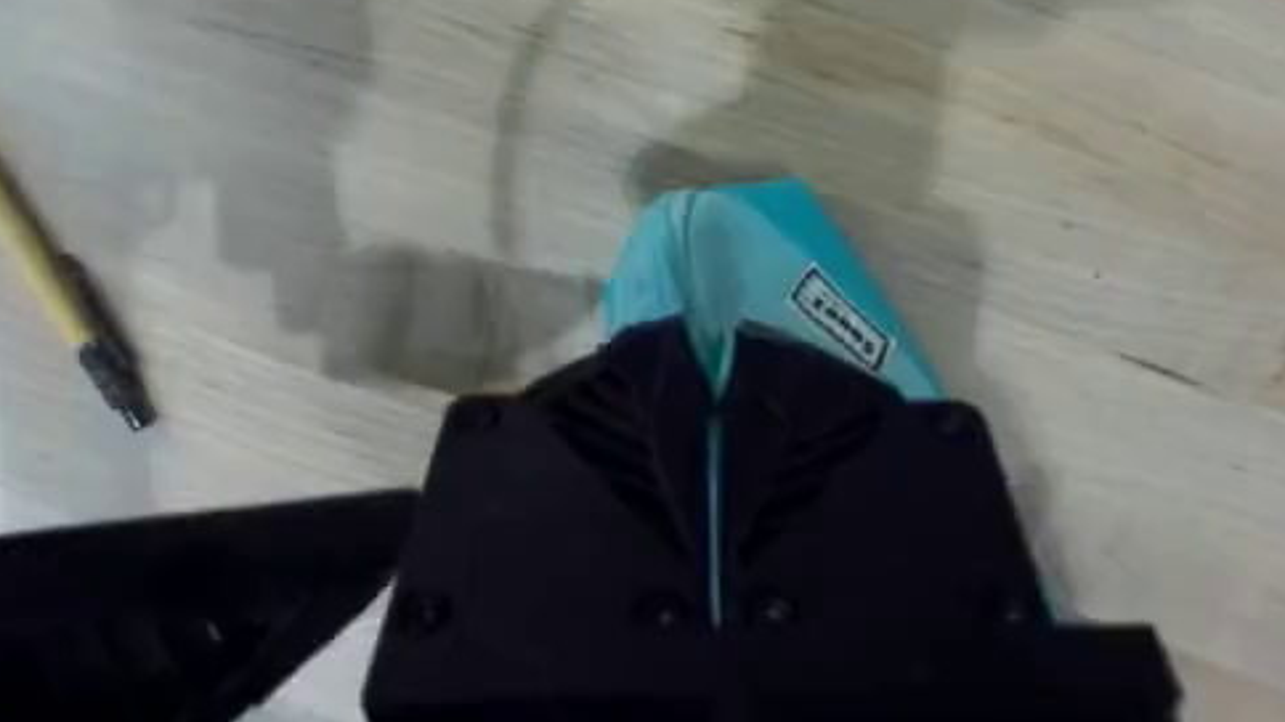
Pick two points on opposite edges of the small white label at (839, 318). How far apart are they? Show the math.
Real size ≈ 3.1 cm
Edges: (800, 281), (882, 360)
Apparent size = √((882 - 800)² + (360 - 281)²) = 114 px
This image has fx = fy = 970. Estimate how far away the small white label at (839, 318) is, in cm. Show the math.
Distance = focal length × real size / apparent size = 970 × 3.1 / 114 = 26.4 cm
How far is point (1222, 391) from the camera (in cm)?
31.8
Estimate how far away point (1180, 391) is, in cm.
31.8
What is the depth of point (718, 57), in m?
0.304
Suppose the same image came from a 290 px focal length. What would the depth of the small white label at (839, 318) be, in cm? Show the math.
Distance = focal length × real size / apparent size = 290 × 3.1 / 114 = 7.9 cm
